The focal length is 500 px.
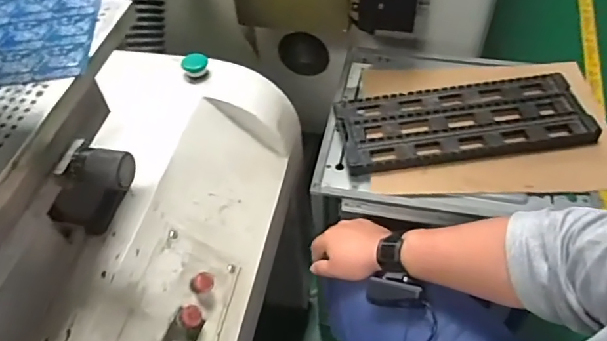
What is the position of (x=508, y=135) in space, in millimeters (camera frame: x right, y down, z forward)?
(356, -61, 862)

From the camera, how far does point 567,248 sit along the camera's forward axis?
0.466m

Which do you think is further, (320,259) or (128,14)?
(320,259)

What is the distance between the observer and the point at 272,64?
1.439 m

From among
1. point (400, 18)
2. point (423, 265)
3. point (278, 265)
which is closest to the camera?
point (423, 265)

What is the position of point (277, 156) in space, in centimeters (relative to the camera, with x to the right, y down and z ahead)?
(-3.9, -2.2, 76.4)

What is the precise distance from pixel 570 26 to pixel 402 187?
6.199ft

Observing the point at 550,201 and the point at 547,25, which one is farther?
the point at 547,25

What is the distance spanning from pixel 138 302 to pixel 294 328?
806 millimetres

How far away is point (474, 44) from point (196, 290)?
975 mm

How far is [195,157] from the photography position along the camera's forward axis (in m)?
0.660

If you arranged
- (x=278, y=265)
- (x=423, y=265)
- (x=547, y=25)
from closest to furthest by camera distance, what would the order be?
1. (x=423, y=265)
2. (x=278, y=265)
3. (x=547, y=25)

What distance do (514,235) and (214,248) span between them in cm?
35.2

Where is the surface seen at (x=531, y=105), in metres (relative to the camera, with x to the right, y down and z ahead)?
(0.418, -0.118, 0.910)

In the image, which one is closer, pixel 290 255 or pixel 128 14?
pixel 128 14

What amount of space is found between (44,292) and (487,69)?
879 millimetres

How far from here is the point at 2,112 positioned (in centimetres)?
41.5

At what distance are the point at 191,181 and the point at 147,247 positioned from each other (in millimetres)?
110

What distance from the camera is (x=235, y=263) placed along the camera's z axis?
0.642 meters

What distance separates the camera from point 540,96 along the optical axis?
923 millimetres

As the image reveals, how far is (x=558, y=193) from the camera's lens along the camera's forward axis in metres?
0.808

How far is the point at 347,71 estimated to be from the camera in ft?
3.460

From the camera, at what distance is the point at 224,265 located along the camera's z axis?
24.65 inches
